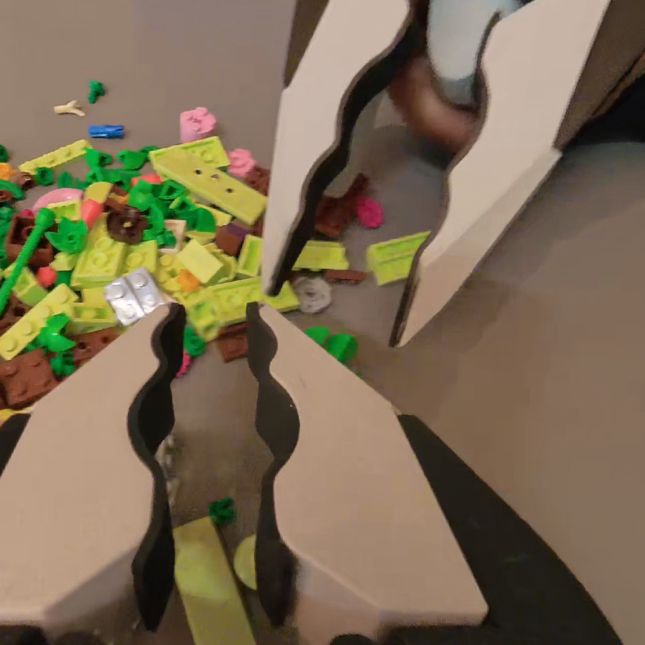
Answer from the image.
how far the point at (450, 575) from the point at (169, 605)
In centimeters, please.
around 10.7 cm
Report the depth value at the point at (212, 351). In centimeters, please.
around 19.1 cm
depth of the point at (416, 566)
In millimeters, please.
around 71 mm
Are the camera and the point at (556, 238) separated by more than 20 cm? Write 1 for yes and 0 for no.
1
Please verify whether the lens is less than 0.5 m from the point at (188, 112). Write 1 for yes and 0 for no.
1
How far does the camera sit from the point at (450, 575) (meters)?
around 0.070 m
